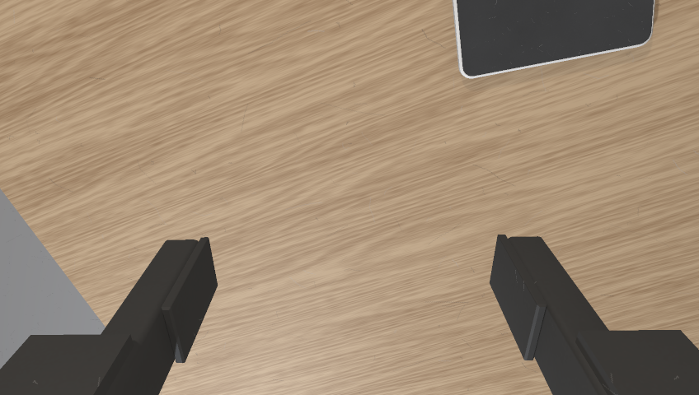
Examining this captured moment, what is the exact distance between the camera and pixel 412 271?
0.422m

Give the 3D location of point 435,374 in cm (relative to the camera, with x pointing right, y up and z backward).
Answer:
(9.5, -19.5, -47.6)

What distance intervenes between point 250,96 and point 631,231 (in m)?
0.360

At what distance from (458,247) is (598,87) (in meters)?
0.177

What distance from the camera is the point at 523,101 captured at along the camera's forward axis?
35.1cm

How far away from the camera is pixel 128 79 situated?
1.175ft

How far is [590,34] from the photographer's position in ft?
1.052

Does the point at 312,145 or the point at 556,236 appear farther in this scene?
the point at 556,236

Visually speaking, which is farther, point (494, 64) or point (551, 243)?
point (551, 243)

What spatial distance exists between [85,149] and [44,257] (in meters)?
1.026

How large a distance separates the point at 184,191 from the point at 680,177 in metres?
0.436

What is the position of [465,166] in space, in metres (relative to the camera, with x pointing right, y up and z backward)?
(0.100, 0.027, -0.376)

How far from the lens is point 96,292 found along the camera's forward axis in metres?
0.450

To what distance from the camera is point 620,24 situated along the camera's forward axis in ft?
1.040

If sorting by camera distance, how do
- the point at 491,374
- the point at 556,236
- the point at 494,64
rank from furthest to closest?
the point at 491,374 > the point at 556,236 > the point at 494,64

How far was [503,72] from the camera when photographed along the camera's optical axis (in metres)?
0.343

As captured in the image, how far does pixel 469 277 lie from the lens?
16.62 inches

